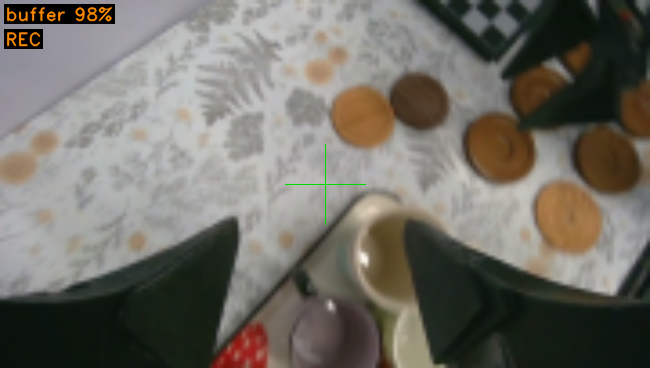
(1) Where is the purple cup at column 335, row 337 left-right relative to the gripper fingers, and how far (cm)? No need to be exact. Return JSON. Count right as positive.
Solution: {"right_cm": 1}
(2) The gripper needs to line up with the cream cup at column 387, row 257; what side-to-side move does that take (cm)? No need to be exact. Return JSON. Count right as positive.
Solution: {"right_cm": 7}
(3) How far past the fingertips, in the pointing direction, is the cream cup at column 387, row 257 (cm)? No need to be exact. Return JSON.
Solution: {"value_cm": 8}
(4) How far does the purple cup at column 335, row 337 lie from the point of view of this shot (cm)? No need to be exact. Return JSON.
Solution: {"value_cm": 33}
